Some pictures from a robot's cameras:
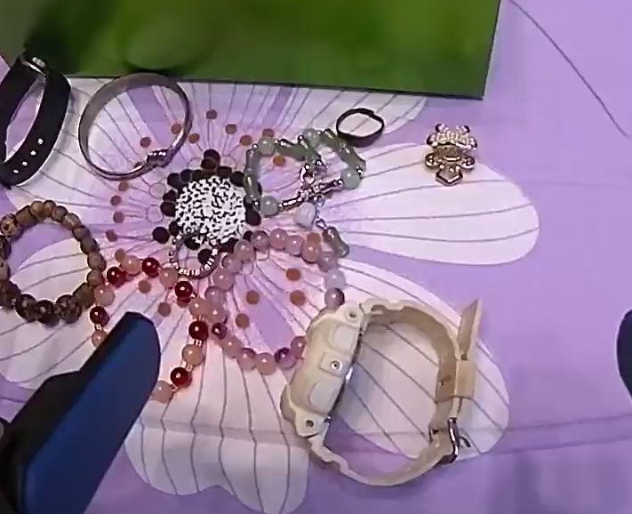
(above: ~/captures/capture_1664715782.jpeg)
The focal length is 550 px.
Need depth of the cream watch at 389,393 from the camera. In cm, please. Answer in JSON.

{"result_cm": 19.9}

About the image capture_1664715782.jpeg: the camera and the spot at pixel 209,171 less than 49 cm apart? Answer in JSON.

{"result": true}

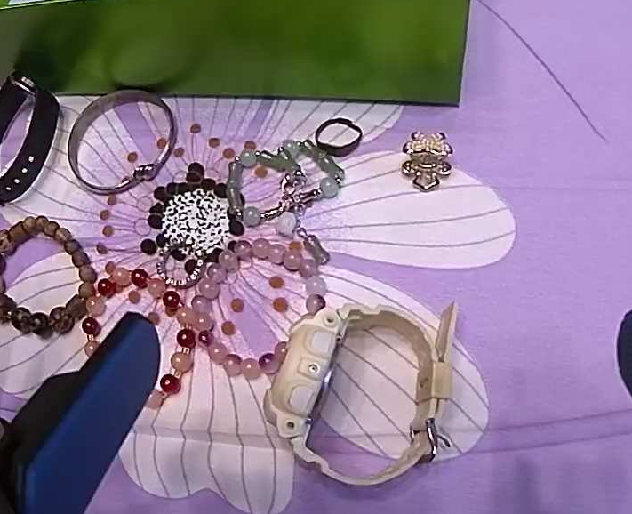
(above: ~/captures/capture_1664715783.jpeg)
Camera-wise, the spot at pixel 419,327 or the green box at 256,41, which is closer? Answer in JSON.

{"result": "spot at pixel 419,327"}

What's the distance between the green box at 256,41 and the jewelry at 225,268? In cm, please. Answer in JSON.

{"result_cm": 9.8}

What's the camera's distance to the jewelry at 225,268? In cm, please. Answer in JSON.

{"result_cm": 23.0}

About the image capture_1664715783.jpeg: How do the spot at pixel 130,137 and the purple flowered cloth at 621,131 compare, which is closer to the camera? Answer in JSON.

{"result": "purple flowered cloth at 621,131"}

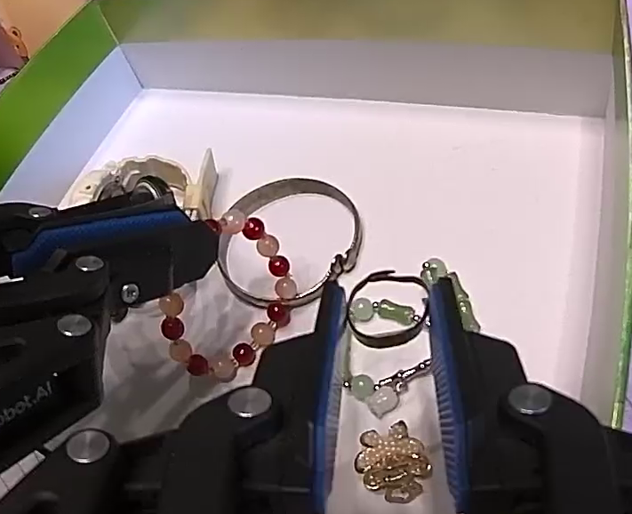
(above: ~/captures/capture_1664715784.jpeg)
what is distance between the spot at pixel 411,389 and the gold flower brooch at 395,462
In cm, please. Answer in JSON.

{"result_cm": 3.1}

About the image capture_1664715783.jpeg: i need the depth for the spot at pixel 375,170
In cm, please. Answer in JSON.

{"result_cm": 24.0}

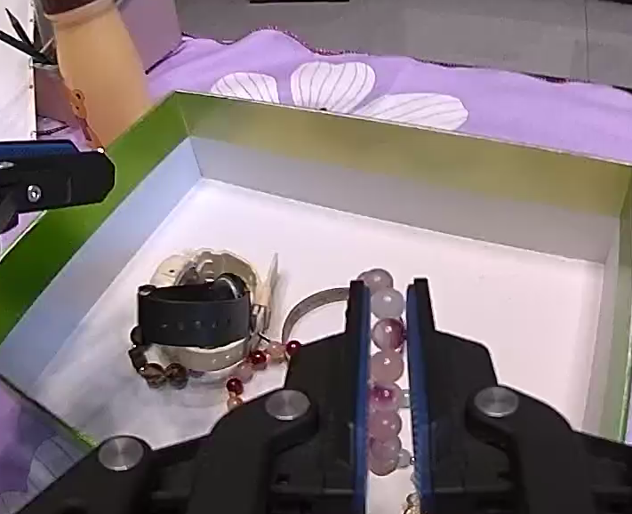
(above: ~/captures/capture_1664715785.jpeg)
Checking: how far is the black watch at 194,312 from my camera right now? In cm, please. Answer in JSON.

{"result_cm": 21.2}

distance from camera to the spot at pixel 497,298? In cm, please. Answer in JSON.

{"result_cm": 27.8}

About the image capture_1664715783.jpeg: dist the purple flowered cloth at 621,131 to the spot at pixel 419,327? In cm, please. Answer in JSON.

{"result_cm": 14.1}

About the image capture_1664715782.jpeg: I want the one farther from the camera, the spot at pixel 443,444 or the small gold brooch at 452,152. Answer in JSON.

{"result": "small gold brooch at 452,152"}

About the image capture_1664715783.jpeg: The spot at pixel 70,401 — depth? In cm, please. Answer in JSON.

{"result_cm": 8.5}

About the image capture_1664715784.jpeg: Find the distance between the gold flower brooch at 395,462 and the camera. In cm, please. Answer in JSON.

{"result_cm": 15.7}

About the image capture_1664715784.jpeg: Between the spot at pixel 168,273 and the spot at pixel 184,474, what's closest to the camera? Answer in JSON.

{"result": "spot at pixel 184,474"}

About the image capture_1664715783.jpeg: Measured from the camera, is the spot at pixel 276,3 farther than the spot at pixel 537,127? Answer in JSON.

{"result": false}

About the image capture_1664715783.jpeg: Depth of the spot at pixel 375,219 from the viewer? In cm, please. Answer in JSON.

{"result_cm": 23.2}

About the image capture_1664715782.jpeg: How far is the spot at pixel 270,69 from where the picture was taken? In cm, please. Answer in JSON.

{"result_cm": 24.4}

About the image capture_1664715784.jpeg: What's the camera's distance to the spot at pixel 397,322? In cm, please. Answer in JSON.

{"result_cm": 19.6}

